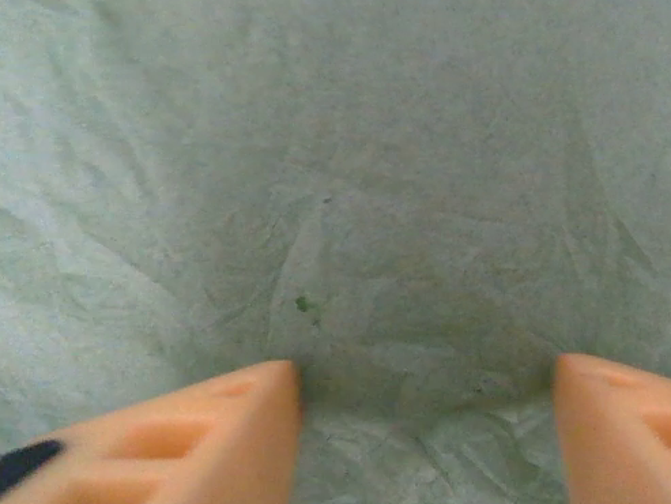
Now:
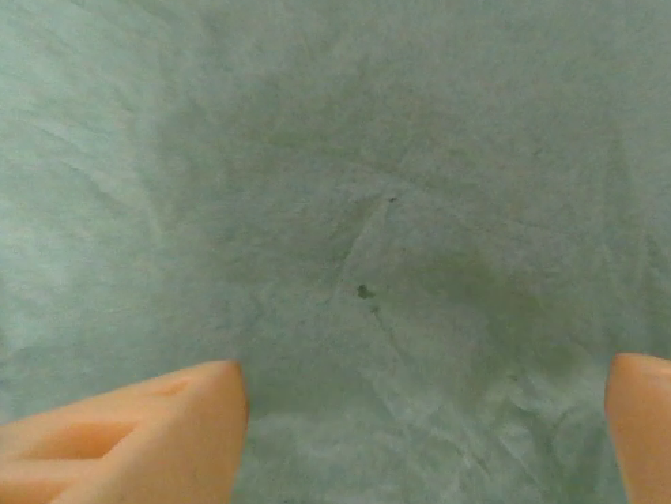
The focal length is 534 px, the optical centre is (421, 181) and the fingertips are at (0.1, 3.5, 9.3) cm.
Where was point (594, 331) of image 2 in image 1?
[561, 327]
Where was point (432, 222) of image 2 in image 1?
[372, 223]
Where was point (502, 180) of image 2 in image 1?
[447, 172]
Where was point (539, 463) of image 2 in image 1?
[506, 470]
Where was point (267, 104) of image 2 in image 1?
[183, 99]
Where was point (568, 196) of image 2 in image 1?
[523, 185]
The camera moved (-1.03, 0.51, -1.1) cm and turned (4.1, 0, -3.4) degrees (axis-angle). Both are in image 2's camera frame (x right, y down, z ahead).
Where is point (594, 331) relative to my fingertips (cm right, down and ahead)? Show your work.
Same point in image 1: (561, 327)
Lens distortion: small
With the camera's turn undone = (561, 327) rotated by (-4.1, 0, 3.4) degrees = (554, 377)
Parallax in y = 377 - 331 = 46 px
Pixels from centre = 377 - 181 = 196 px
Depth = (focal length * move down - pixels from centre * move ahead) / parallax = (534 * 0.51 - 196 * (-1.1)) / 46 = (272.34 - (-215.6)) / 46 = 487.94 / 46 = 10.6 cm
Right of the camera = (x - centre x) * depth / focal length = (594 - 421) * 10.6 / 534 = 3.4 cm
Down from the camera = (y - centre y) * depth / focal length = (331 - 181) * 10.6 / 534 = 3.0 cm
From the fingertips = (right, down, depth) - fingertips = (3.4, 3.0, 10.6) - (0.1, 3.5, 9.3) = (3.3, -0.5, 1.3) cm
Is that point where the fingertips would close? maybe
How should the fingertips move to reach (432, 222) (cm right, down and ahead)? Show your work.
Same point in image 1: (372, 223)
Lens distortion: small
With the camera's turn undone = (372, 223) rotated by (-4.1, 0, 3.4) degrees = (368, 259)
Parallax in x = 368 - 432 = -64 px
Pixels from centre = 368 - 421 = -53 px
Depth = (focal length * move right - pixels from centre * move ahead) / parallax = (534 * (-1.03) - (-53) * (-1.1)) / (-64) = (-550.02 - 58.3) / (-64) = -608.32 / (-64) = 9.5 cm
Right of the camera = (x - centre x) * depth / focal length = (432 - 421) * 9.5 / 534 = 0.2 cm
Down from the camera = (y - centre y) * depth / focal length = (222 - 181) * 9.5 / 534 = 0.7 cm
From the fingertips = (right, down, depth) - fingertips = (0.2, 0.7, 9.5) - (0.1, 3.5, 9.3) = (0.1, -2.8, 0.2) cm
Is that point where the fingertips would close? no
